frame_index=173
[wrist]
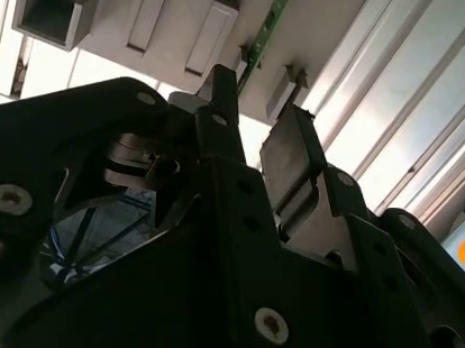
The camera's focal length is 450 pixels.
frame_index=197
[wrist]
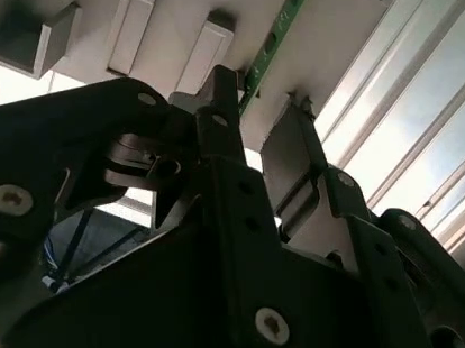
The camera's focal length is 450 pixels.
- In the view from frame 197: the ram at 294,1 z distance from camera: 23.2 cm
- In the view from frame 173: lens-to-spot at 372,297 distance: 8.3 cm
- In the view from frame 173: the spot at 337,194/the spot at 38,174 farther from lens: the spot at 337,194
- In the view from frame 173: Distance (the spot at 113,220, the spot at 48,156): 149.2 cm
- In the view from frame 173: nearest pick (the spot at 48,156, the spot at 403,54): the spot at 48,156
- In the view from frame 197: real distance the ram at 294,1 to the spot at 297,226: 15.1 cm
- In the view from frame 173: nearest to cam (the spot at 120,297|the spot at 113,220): the spot at 120,297
